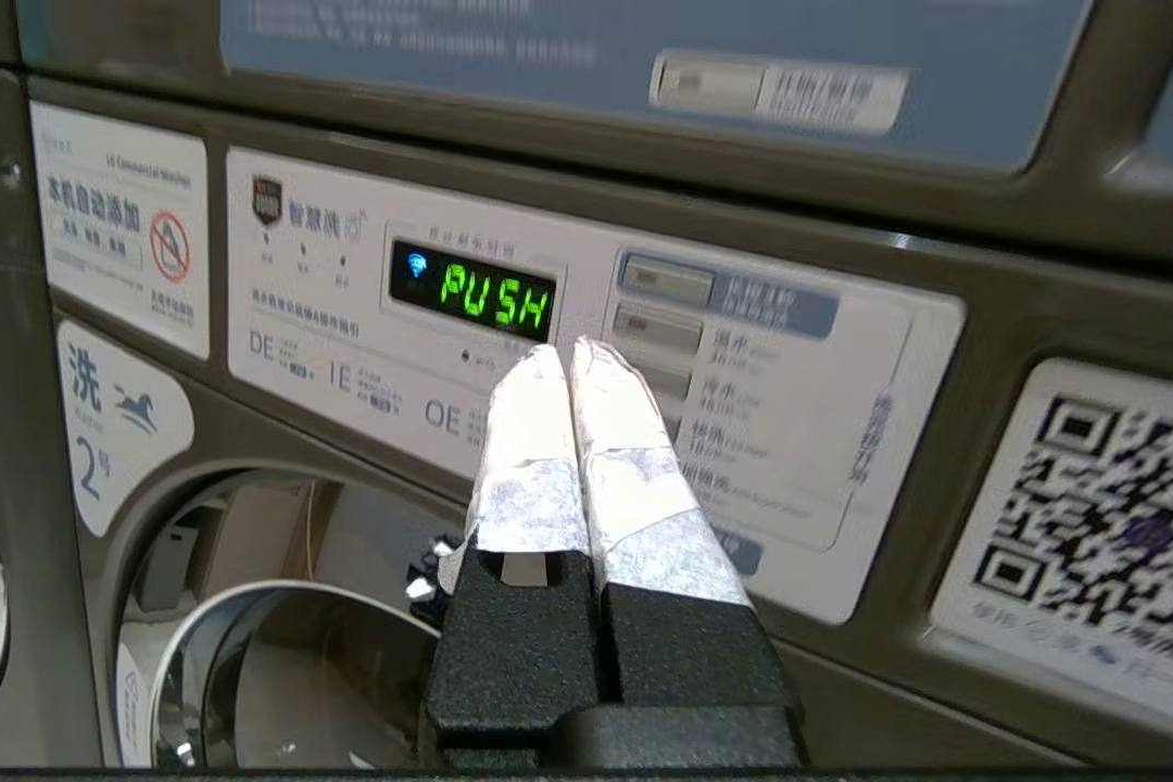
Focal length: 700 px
What distance is the green PUSH display from the camera at?
Approximately 10.3 inches.
Not the length, the width: how wide is the green PUSH display?
roughly 0.9 inches
